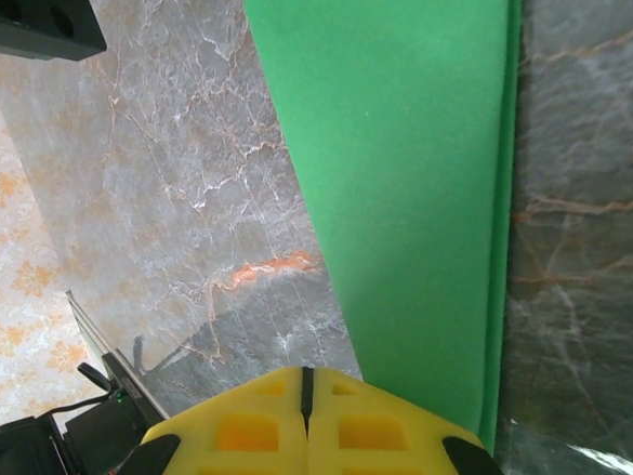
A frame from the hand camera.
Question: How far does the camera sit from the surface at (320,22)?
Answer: 3.0 inches.

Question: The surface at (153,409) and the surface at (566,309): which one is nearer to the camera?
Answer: The surface at (566,309).

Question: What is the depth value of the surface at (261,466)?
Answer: 2.3 inches.

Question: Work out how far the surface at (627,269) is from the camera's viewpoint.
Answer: 2.2 inches.

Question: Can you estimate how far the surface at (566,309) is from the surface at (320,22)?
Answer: 2.5 inches.

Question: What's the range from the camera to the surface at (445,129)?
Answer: 2.6 inches.

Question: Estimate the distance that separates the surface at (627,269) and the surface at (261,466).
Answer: 2.2 inches.

